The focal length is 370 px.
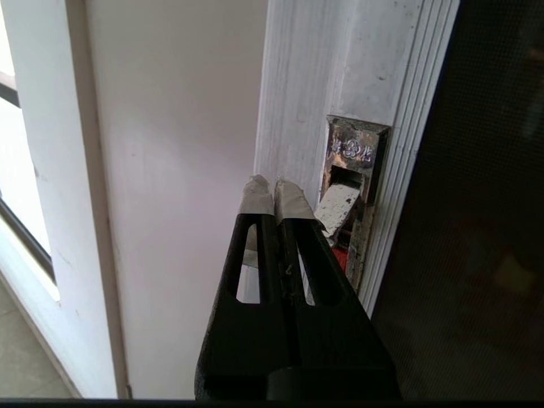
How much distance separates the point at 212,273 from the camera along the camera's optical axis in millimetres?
616

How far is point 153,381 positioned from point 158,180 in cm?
60.1

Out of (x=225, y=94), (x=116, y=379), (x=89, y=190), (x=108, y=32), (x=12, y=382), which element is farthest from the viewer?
(x=12, y=382)

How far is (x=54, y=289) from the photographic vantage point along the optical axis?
4.432 ft

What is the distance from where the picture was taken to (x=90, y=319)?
3.513 ft

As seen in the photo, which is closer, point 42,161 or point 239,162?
point 239,162

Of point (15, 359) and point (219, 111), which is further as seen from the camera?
point (15, 359)

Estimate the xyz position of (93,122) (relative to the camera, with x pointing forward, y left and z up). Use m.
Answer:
(0.756, 0.380, 0.173)

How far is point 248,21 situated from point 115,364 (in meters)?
1.026

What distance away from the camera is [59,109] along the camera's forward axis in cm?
79.6

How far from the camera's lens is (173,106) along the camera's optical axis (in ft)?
1.844

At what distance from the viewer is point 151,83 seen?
58.4 centimetres

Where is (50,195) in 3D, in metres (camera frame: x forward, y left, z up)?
(1.004, 0.633, 0.025)

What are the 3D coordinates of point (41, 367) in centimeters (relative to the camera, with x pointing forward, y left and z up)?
(163.2, 107.7, -76.6)

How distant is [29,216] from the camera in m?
1.581

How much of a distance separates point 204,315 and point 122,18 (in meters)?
0.533

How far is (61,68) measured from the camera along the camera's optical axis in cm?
73.7

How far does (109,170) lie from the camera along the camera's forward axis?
782 mm

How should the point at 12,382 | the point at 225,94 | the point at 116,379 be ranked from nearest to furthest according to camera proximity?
the point at 225,94
the point at 116,379
the point at 12,382

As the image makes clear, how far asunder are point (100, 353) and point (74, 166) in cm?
62.2

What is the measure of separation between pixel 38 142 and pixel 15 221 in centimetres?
108.7

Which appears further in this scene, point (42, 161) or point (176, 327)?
point (42, 161)

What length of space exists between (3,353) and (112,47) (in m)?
1.782
